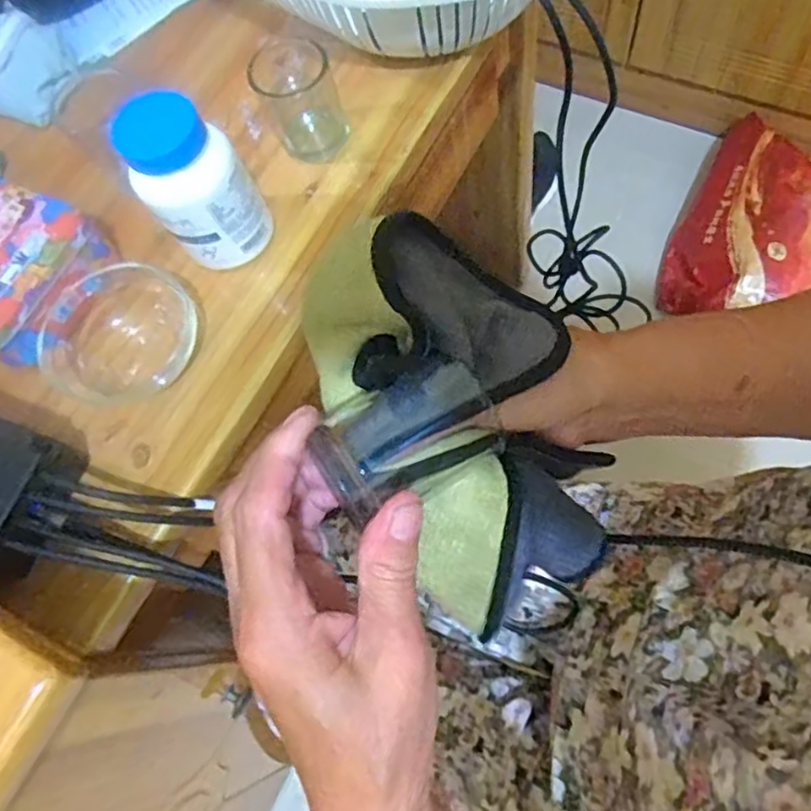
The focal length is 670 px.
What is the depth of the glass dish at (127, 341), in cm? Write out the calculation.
Endpoints: (37, 335), (199, 335)
True size ~ 10.2 cm
Size in the image = 199 - 37 = 162 px
Depth = focal length * true size / size in the image = 670 * 10.2 / 162 = 42.2 cm
